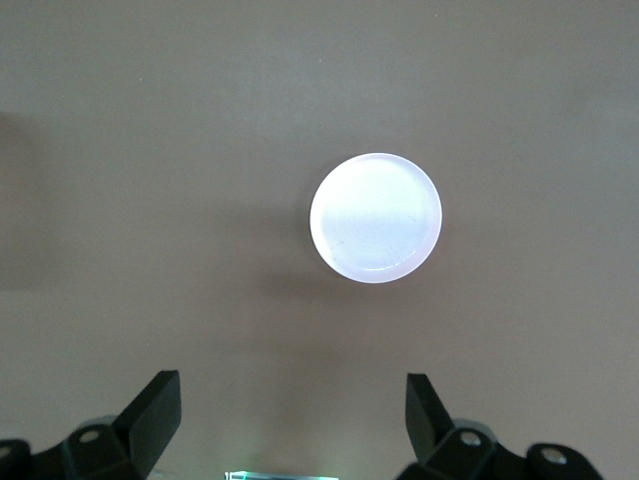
Operator: How far should the end effector advance along its axis to be level with the white plate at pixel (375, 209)?
A) 237 millimetres
B) 660 millimetres
C) 396 millimetres
Robot: C) 396 millimetres
Operator: How far left or right of the fingertips is the white plate?
A) right: 91 millimetres
B) left: 91 millimetres
Robot: A) right: 91 millimetres
Operator: Along the gripper's own up/down axis, how far is the white plate from the gripper's pointing line?
A) down: 60 millimetres
B) up: 60 millimetres
Robot: B) up: 60 millimetres
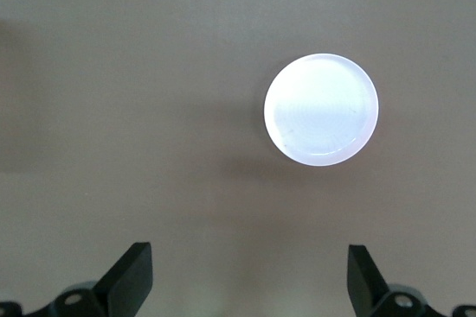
Operator: How far should the end effector advance along its axis to be level with the white plate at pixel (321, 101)?
A) 178 millimetres
B) 265 millimetres
C) 395 millimetres
Robot: C) 395 millimetres
Operator: How far left or right of the fingertips is the white plate?
A) left: 91 millimetres
B) right: 91 millimetres
Robot: B) right: 91 millimetres
Operator: Along the gripper's own up/down axis, how far is the white plate from the gripper's pointing line?
A) up: 63 millimetres
B) down: 63 millimetres
Robot: A) up: 63 millimetres
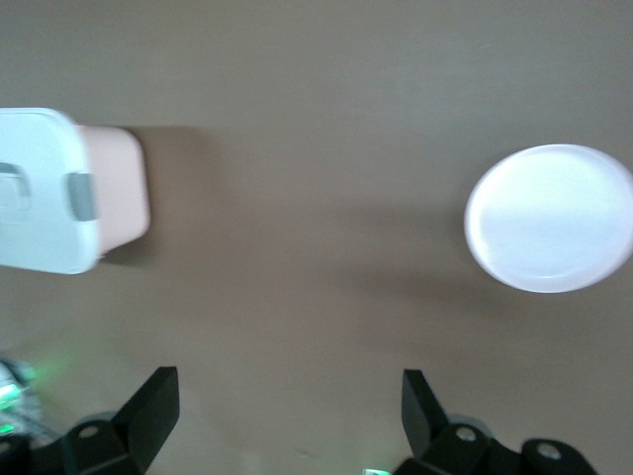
Operator: How far should the end effector advance along its axis to be level with the white plate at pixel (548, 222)?
A) 528 millimetres
B) 316 millimetres
Robot: B) 316 millimetres
Operator: How far left or right of the fingertips is the white plate?
A) right: 301 millimetres
B) left: 301 millimetres
Robot: A) right: 301 millimetres
Operator: Along the gripper's own up/down axis, how far is the white plate from the gripper's pointing line?
A) down: 44 millimetres
B) up: 44 millimetres
Robot: B) up: 44 millimetres
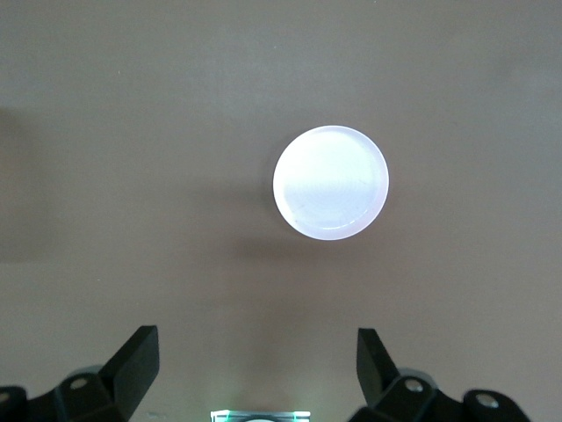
Operator: How far should the end effector advance along its axis to be level with the white plate at pixel (330, 178)?
A) 242 millimetres
B) 399 millimetres
Robot: B) 399 millimetres
Operator: How far left or right of the fingertips is the white plate at pixel (330, 178)?
A) left: 92 millimetres
B) right: 92 millimetres
Robot: B) right: 92 millimetres
Operator: Along the gripper's own up/down axis, how far is the white plate at pixel (330, 178) from the gripper's pointing line?
A) down: 70 millimetres
B) up: 70 millimetres
Robot: B) up: 70 millimetres
